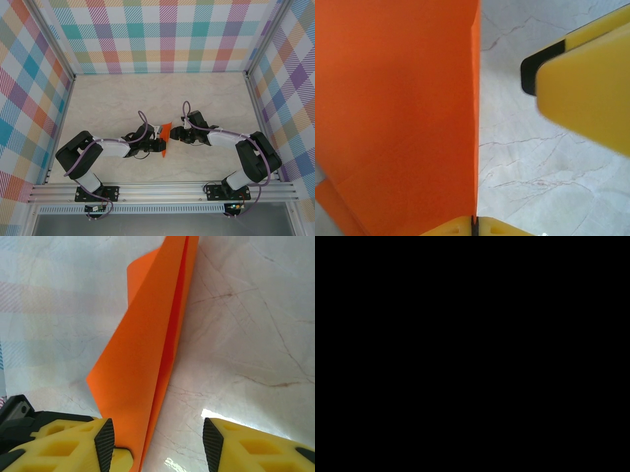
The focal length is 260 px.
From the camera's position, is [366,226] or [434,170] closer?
[366,226]

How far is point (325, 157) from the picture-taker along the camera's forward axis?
0.089 meters

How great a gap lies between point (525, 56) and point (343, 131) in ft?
0.389

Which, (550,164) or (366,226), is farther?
(550,164)

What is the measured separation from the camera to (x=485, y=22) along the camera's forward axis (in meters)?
0.149

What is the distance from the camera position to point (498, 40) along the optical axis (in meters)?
0.155

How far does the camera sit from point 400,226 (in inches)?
4.08

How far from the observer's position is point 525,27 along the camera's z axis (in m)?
0.173

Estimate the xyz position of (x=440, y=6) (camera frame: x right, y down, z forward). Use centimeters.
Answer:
(-1.6, -5.4, 13.0)

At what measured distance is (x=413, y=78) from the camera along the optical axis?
11.6 cm

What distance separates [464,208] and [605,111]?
0.087 m

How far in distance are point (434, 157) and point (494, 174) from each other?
3.9 centimetres

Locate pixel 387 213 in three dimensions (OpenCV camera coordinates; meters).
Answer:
(-0.034, 0.038, 0.101)

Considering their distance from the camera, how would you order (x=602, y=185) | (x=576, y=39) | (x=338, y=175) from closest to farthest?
(x=338, y=175)
(x=576, y=39)
(x=602, y=185)

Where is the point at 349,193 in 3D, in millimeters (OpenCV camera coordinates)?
(-45, 28, 93)

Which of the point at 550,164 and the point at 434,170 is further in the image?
the point at 550,164

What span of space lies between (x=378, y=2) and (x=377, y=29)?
1.2cm

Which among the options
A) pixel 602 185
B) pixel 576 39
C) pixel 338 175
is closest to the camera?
pixel 338 175

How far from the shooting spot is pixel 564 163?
18.7 centimetres

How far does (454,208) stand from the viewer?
12.1 cm

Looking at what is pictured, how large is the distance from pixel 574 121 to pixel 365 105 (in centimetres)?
7.6

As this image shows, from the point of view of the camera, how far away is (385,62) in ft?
0.354

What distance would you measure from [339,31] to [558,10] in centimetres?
16.4
